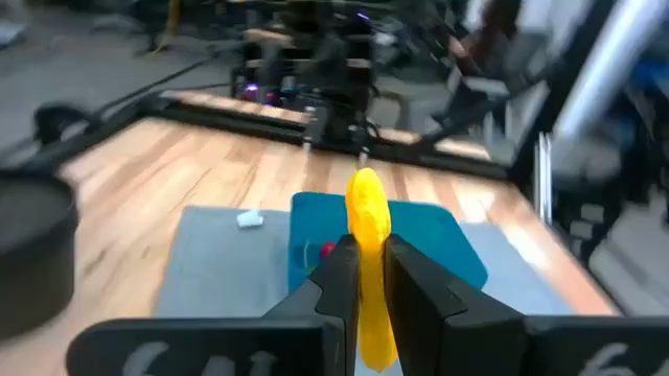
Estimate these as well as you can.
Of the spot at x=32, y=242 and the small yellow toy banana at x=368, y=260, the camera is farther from the spot at x=32, y=242.
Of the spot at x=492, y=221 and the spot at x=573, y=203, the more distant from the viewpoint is the spot at x=573, y=203.
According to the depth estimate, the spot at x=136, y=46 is 3.98 meters from the camera.
